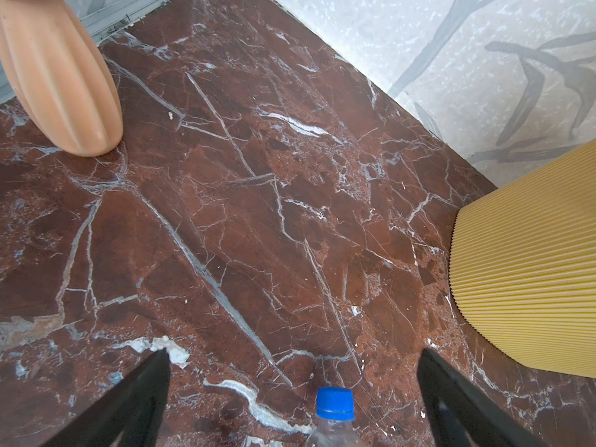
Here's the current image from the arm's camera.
Is pixel (513, 84) or pixel (285, 332) the nearer one?
pixel (285, 332)
Checking: how far is pixel (378, 194) from my camera right now? Answer in cm.
roughly 35.5 cm
Distance of pixel (209, 31) relative to pixel (513, 84)? Answer in cm.
roughly 46.2 cm
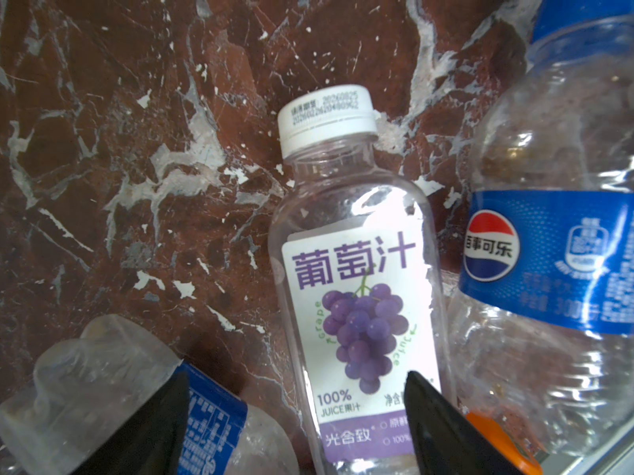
Is pixel (152, 27) or pixel (361, 147) the nearer one?
pixel (361, 147)
Checking: how far is pixel (201, 149) from my camera right now? Answer in cm.
roughly 13.4 cm
Distance of pixel (167, 267) relative to pixel (552, 387)? Answer in cm.
roughly 17.4 cm
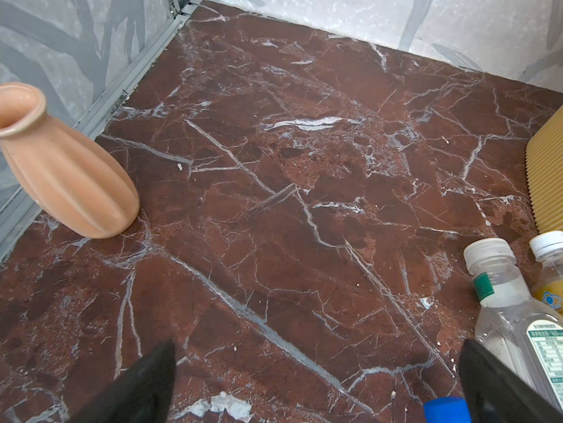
Is pixel (25, 173) or pixel (503, 205) the nearer one?
pixel (25, 173)
Checking: how far is pixel (300, 189) from my camera right now? Answer in cm.
roughly 31.0 cm
Distance of pixel (166, 42) relative to pixel (316, 288)? Answer in cm.
roughly 38.0 cm
